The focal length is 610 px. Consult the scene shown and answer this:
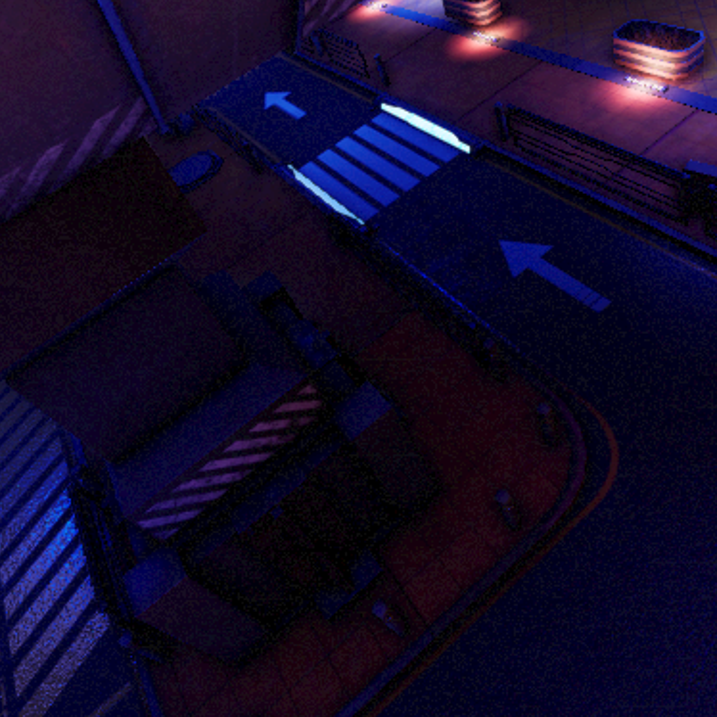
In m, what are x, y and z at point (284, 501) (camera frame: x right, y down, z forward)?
(-0.95, 1.78, 8.49)

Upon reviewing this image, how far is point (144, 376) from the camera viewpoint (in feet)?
23.6

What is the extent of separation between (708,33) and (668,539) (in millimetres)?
13413

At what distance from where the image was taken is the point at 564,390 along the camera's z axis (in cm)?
1098

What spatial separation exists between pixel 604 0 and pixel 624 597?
56.0 feet

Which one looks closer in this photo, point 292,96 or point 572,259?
point 572,259

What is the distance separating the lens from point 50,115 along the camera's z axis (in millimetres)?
3992

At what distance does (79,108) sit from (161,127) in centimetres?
99

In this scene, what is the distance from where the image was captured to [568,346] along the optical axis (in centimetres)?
1143

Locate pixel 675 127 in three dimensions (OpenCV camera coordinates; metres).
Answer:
(7.38, -5.39, 13.36)

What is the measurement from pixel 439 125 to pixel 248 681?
13.5 meters

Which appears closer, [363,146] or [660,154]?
[660,154]

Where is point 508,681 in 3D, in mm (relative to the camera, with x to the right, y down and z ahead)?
(2035, 4206, 8987)

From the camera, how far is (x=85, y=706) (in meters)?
10.9

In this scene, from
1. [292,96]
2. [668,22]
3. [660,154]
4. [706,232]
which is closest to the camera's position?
[706,232]

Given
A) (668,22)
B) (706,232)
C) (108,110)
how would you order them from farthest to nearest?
(668,22) > (706,232) > (108,110)

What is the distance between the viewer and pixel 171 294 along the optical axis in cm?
671

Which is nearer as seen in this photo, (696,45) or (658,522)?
(658,522)

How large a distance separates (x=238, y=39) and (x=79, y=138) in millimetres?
1461

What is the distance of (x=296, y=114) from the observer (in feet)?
65.0

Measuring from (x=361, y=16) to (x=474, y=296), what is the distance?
15.6 m

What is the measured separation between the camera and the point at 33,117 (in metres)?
3.89

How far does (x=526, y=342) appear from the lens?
11.8m
